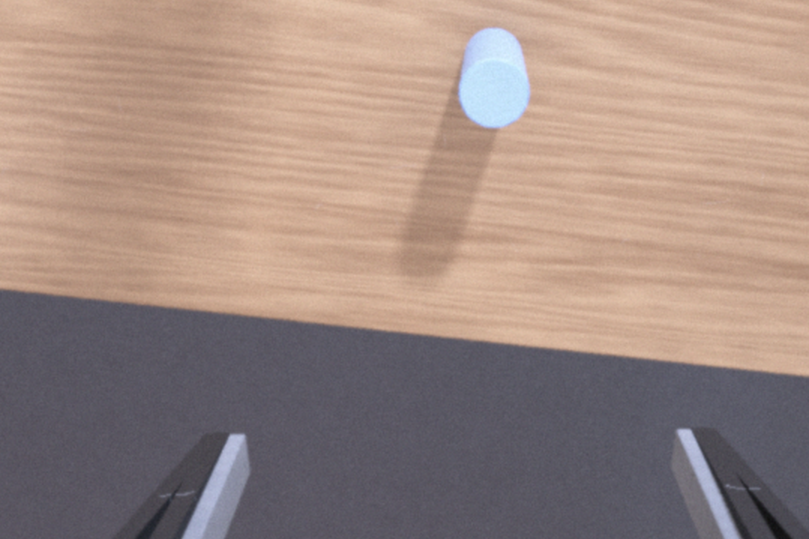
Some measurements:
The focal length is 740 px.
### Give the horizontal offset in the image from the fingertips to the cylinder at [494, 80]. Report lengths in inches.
0.6 inches to the right

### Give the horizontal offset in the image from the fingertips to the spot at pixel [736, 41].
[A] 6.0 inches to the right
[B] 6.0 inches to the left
[A]

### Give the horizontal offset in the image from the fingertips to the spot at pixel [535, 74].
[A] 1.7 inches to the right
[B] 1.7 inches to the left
[A]

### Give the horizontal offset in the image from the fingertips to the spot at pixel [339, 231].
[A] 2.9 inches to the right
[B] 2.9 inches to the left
[B]

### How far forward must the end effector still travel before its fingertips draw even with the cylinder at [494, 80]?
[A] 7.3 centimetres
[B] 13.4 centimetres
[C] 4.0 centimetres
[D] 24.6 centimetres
[D]

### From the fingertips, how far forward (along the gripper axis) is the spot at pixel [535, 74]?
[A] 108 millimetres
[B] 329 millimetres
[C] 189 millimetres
[B]

